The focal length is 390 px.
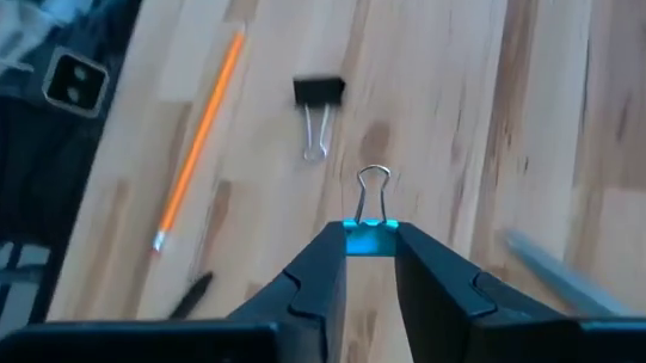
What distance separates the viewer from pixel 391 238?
10.7 centimetres

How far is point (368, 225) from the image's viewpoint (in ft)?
0.354

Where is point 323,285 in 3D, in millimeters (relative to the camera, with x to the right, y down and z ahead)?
(0, 18, 69)

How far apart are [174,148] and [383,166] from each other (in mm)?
170

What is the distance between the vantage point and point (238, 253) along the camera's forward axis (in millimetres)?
264

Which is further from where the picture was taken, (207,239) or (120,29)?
(120,29)

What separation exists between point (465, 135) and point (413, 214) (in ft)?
0.177

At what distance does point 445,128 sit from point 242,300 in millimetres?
168

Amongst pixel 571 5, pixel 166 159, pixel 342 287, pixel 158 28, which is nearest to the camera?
pixel 342 287

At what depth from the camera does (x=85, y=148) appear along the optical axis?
0.349m

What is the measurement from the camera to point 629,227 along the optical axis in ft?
0.586

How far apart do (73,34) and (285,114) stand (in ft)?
0.706

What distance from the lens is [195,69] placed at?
316mm

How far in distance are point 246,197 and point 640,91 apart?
23.5 centimetres

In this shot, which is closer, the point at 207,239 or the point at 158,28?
the point at 207,239

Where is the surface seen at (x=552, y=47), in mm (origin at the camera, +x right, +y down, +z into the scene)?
(128, -75, 208)

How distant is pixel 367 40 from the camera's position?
257mm

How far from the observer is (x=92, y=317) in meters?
0.308

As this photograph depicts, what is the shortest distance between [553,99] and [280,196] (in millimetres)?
172

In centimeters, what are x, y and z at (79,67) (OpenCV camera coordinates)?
(-20.0, -9.4, 32.2)

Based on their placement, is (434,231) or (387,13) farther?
(387,13)

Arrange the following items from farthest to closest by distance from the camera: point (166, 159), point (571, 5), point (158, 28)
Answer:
1. point (158, 28)
2. point (166, 159)
3. point (571, 5)

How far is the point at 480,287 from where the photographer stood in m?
0.068
